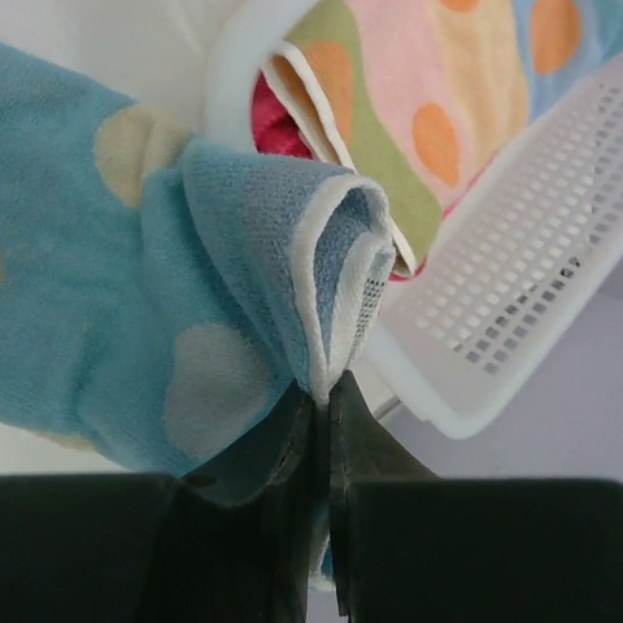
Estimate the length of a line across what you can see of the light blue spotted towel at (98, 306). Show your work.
Physical span ≈ 11.0 cm
Edge pixels: (52, 434), (165, 126)
Span in the image = sqrt((165 - 52)^2 + (434 - 126)^2) = 328 px
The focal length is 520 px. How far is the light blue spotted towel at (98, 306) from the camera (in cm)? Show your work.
Depth = focal length * physical span / span in the image = 520 * 11.0 / 328 = 17.4 cm
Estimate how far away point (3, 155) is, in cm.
16.6
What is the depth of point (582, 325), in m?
0.530
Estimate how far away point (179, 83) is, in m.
0.236
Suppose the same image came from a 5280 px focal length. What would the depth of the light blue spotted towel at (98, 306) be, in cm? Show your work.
Depth = focal length * physical span / span in the image = 5280 * 11.0 / 328 = 177.1 cm
